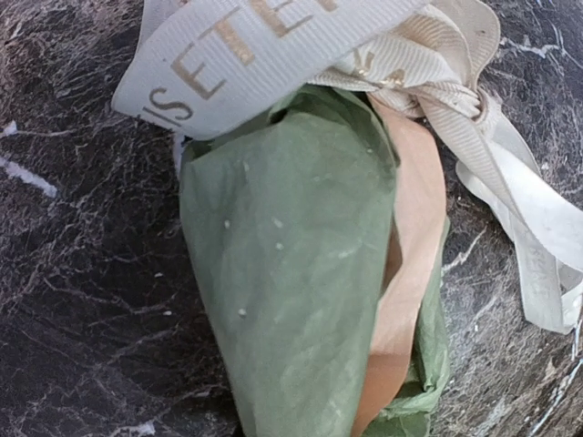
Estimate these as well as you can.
far object point (x=427, y=226) vs point (x=179, y=290) = point (x=179, y=290)
point (x=396, y=185) distance from viewpoint = 5.6 centimeters
depth of point (x=498, y=317) = 12.8 centimeters
camera-to-point (x=154, y=282) distance = 10.4 centimeters
farther one between point (x=459, y=389) and point (x=42, y=77) = point (x=459, y=389)
